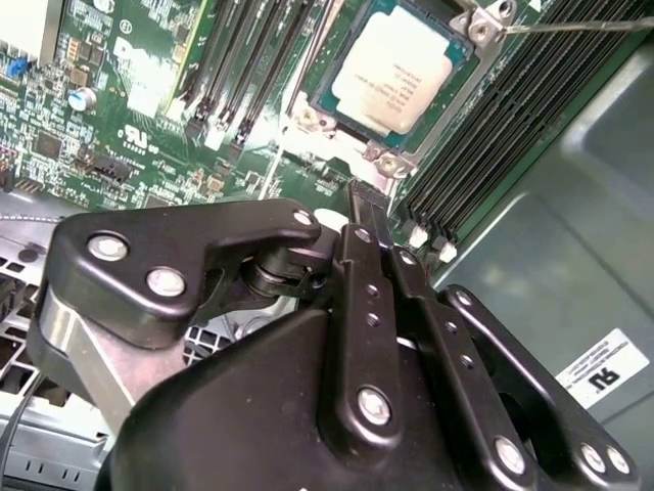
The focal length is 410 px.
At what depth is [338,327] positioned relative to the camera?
3.18 inches

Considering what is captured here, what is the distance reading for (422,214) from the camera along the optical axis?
0.22m

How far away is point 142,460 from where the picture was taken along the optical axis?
0.05 metres

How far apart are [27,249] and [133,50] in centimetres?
15.8

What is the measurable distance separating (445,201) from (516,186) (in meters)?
0.04

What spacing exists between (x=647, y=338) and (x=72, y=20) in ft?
0.82

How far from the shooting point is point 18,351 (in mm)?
211

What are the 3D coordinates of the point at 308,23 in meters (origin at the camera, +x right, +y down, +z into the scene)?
(-0.008, -0.094, 0.172)

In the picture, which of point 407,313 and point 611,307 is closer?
point 407,313

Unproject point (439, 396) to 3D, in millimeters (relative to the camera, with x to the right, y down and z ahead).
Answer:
(23, 31, 81)

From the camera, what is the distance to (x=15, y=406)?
193 millimetres

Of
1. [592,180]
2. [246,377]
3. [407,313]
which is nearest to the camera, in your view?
[246,377]

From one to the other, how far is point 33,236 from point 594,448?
29.5cm

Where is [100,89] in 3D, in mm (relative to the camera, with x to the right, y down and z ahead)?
(-105, -72, 187)

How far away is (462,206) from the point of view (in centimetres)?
22.1

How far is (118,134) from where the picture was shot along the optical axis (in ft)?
0.66

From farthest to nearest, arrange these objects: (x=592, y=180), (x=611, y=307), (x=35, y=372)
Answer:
1. (x=35, y=372)
2. (x=592, y=180)
3. (x=611, y=307)

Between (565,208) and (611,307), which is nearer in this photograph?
(611,307)

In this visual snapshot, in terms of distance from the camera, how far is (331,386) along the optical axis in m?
0.07

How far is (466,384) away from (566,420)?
0.03 meters

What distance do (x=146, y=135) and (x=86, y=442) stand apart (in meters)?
0.16

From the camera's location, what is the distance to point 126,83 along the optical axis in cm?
18.6

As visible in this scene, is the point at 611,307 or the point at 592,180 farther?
the point at 592,180
